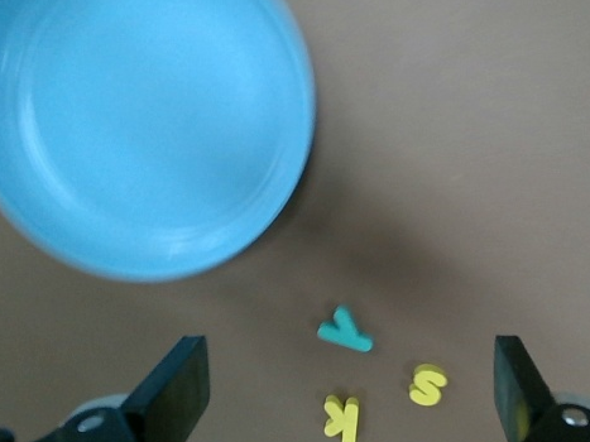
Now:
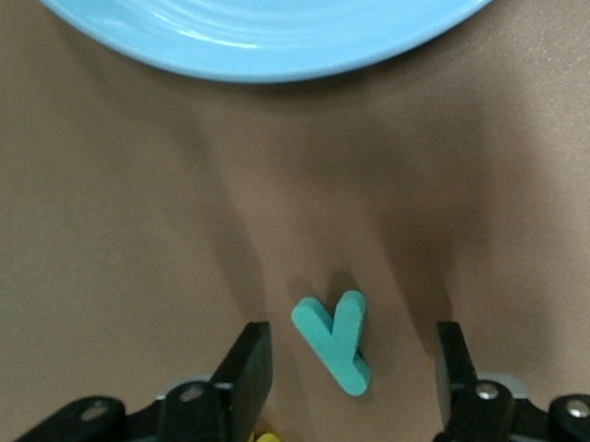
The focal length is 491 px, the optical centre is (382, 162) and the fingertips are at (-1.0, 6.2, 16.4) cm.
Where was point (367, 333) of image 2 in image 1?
[359, 319]
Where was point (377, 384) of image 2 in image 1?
[379, 340]
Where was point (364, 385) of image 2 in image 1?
[371, 344]
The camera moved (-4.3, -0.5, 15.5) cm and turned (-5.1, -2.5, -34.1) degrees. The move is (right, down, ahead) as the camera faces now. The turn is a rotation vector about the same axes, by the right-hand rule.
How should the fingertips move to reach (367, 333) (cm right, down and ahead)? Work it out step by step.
Match in image 1: (359, 319)
Lens distortion: small
With the camera's turn undone = (359, 319) rotated by (5.1, 2.5, 34.1) degrees = (310, 241)
Parallax in y = 241 - 333 = -92 px
Pixels from centre = 241 - 162 = 79 px
Depth = (focal length * move down - pixels from centre * move ahead) / parallax = (491 * (-0.5) - 79 * 15.5) / (-92) = (-245.5 - 1224.5) / (-92) = -1470 / (-92) = 16.0 cm
Right of the camera = (x - centre x) * depth / focal length = (367 - 382) * 16.0 / 491 = -0.5 cm
Down from the camera = (y - centre y) * depth / focal length = (333 - 162) * 16.0 / 491 = 5.6 cm
From the fingertips = (right, down, depth) - fingertips = (-0.5, 5.6, 16.0) - (-1.0, 6.2, 16.4) = (0.5, -0.6, -0.4) cm
Between the fingers? yes
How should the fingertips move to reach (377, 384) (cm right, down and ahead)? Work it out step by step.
Match in image 1: (379, 340)
Lens distortion: small
With the camera's turn undone = (379, 340) rotated by (5.1, 2.5, 34.1) degrees = (315, 269)
Parallax in y = 269 - 384 = -115 px
Pixels from centre = 269 - 162 = 107 px
Depth = (focal length * move down - pixels from centre * move ahead) / parallax = (491 * (-0.5) - 107 * 15.5) / (-115) = (-245.5 - 1658.5) / (-115) = -1904 / (-115) = 16.6 cm
Right of the camera = (x - centre x) * depth / focal length = (377 - 382) * 16.6 / 491 = -0.2 cm
Down from the camera = (y - centre y) * depth / focal length = (384 - 162) * 16.6 / 491 = 7.5 cm
From the fingertips = (right, down, depth) - fingertips = (-0.2, 7.5, 16.6) - (-1.0, 6.2, 16.4) = (0.8, 1.3, 0.2) cm
Between the fingers? maybe
